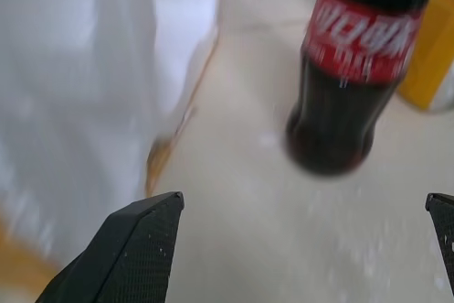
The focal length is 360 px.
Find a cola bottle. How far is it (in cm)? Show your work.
Position in the image: (359, 42)
Endpoints: (303, 41), (403, 73)
Apparent size = √((403 - 303)² + (73 - 41)²) = 105 px
True size ≈ 5.1 cm
Distance = focal length × true size / apparent size = 360 × 5.1 / 105 = 17.5 cm
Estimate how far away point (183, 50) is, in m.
0.235
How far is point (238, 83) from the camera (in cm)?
28.3
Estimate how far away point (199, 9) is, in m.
0.248
